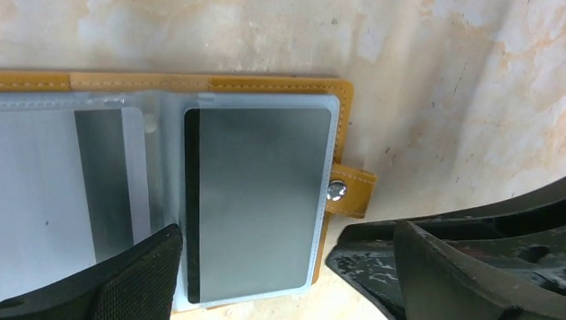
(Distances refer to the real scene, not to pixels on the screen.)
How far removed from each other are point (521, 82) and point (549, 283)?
0.131 m

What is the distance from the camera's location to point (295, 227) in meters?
0.165

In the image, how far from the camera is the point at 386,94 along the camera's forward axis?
0.570ft

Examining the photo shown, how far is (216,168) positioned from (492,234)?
0.367 ft

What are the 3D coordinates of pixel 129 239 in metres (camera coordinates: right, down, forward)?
(-0.054, 0.028, 0.136)

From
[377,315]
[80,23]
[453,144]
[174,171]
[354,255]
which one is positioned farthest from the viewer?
[377,315]

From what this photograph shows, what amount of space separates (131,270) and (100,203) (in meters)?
0.038

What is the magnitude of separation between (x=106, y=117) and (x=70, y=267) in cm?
5.3

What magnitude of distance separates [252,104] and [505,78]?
14.5 cm

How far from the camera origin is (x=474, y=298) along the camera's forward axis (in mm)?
82

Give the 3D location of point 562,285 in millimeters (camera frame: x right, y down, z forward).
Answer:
(87, 39, 116)

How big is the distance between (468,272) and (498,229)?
7.0 cm

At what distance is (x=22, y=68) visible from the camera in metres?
0.114

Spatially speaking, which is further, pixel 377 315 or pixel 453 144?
pixel 377 315

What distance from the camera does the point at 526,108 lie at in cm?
22.0

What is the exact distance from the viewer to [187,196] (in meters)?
0.141

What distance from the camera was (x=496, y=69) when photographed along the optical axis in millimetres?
198

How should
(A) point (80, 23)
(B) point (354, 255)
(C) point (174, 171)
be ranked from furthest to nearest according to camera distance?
(B) point (354, 255), (C) point (174, 171), (A) point (80, 23)

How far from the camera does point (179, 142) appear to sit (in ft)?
0.440

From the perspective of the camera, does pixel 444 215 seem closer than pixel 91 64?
No

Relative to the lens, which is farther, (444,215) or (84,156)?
(444,215)

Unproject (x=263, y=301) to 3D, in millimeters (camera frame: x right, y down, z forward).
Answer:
(-10, 71, 191)

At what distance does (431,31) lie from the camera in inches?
6.75
